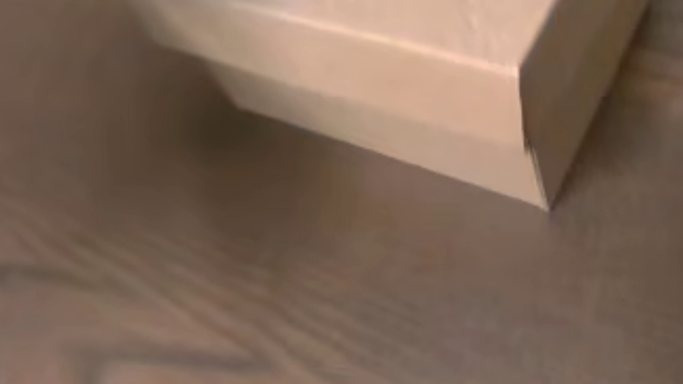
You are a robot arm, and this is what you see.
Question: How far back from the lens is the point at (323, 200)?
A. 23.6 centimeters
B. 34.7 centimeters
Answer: B

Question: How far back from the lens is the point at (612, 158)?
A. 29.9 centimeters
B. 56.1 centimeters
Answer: A

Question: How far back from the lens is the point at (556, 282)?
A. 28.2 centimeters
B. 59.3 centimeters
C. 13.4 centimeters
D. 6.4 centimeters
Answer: A

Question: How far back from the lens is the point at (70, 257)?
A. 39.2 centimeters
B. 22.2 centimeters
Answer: A

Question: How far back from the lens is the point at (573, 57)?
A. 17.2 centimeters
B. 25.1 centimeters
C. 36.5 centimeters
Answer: B

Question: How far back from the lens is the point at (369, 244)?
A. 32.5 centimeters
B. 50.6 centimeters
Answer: A

